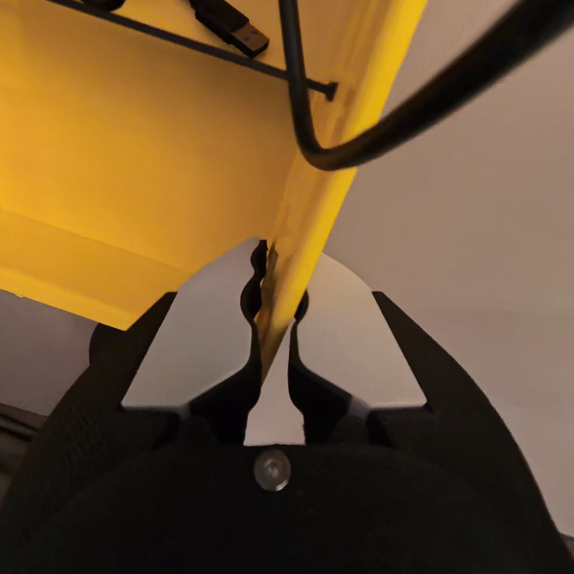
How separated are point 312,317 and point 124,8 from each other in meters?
0.163

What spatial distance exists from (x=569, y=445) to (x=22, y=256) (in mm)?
405

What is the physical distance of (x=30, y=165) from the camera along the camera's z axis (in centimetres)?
17.5

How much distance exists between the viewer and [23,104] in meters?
0.156

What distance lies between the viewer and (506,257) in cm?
17.4

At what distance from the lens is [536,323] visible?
19.6cm

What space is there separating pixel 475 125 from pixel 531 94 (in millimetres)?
23

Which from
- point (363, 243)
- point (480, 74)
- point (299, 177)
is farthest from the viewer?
point (363, 243)

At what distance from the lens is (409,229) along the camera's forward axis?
17.2 cm

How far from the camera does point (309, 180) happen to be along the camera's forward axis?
0.095 m

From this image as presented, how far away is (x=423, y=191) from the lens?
0.523 feet

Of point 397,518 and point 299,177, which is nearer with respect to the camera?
point 397,518

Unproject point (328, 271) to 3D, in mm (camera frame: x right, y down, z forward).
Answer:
(14, -6, 105)

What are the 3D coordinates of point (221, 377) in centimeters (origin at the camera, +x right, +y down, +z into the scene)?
(-1.5, 2.0, 7.1)

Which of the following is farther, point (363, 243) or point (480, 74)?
point (363, 243)

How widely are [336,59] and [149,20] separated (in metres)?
0.090

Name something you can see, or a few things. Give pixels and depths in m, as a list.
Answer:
- yellow box (365, 92): 0.065 m
- tray (111, 151): 0.164 m
- black USB plug (228, 26): 0.118 m

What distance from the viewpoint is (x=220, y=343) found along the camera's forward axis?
0.260ft
